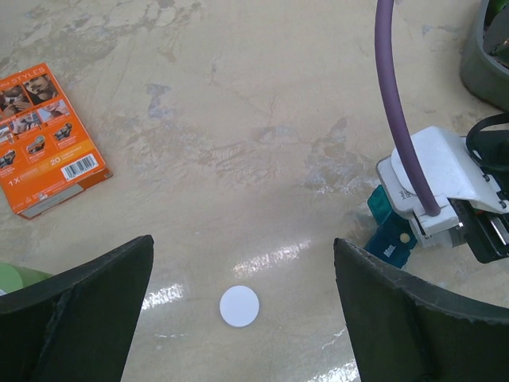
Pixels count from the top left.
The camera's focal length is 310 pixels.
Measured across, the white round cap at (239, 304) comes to 3.9 centimeters.
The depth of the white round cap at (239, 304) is 30.7 centimeters.
